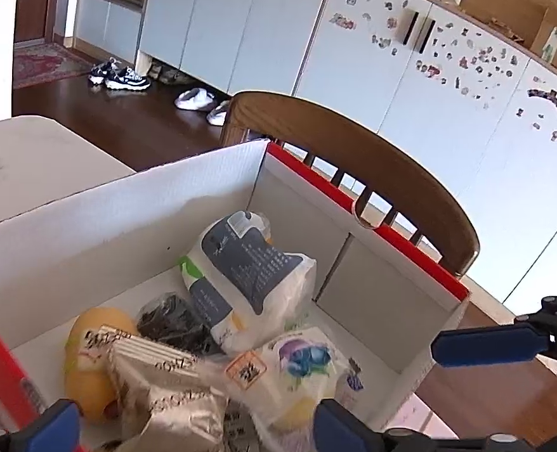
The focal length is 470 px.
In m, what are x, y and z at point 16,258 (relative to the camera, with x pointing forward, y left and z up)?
(0.242, 0.149, -0.015)

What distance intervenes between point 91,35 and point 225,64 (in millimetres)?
1067

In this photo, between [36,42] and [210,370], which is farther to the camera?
[36,42]

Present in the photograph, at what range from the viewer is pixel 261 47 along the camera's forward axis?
6.689ft

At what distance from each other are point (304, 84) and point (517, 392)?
59.20 inches

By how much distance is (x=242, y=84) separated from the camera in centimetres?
217.7

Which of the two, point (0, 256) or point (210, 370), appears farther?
point (210, 370)

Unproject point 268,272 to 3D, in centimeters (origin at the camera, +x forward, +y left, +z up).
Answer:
(31.5, 0.7, -3.1)

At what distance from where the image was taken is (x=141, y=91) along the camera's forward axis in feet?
8.079

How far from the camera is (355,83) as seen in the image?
1871 mm

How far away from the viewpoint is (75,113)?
209.0 centimetres

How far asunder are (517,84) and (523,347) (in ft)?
5.332

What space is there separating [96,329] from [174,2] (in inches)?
90.94

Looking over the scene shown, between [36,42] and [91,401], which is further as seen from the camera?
[36,42]

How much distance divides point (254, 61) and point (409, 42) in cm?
72.8

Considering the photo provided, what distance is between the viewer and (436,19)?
159.2cm

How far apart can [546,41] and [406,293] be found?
1.741 m

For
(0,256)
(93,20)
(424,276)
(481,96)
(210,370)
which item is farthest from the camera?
(93,20)

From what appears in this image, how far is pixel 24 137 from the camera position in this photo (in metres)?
0.487

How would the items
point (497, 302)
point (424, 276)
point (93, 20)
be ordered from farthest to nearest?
point (93, 20)
point (497, 302)
point (424, 276)

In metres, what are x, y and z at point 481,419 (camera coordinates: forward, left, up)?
(1.392, -0.704, -0.610)

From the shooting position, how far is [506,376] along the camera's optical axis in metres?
1.608

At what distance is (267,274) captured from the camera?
0.314 m
